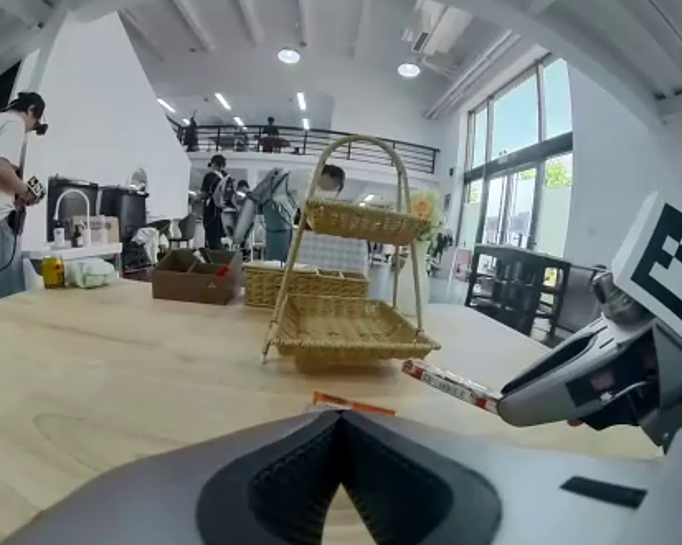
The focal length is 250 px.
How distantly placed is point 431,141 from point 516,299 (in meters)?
5.05

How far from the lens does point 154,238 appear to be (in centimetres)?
212.8

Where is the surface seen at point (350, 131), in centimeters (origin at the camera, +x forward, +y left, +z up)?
(574.8, -25.1, 347.8)

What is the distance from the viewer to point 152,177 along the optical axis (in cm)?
320.9

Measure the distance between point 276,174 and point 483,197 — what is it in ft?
14.97

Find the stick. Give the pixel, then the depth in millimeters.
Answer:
(456, 383), 196 millimeters

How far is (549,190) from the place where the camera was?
3.22m

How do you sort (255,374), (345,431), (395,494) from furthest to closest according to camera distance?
(255,374) > (345,431) > (395,494)

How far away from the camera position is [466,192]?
212.06 inches

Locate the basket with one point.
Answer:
(349,324)

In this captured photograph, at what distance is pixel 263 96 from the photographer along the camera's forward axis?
518.0 cm

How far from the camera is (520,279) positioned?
7.440ft

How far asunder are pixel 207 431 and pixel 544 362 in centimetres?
31.2

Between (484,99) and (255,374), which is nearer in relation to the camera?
(255,374)

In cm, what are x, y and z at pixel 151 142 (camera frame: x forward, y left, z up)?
(299.2, 281.0, 200.2)

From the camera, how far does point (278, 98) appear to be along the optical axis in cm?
524.6

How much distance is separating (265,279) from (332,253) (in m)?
1.50

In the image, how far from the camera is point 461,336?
0.52 metres

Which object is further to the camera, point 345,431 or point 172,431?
point 172,431
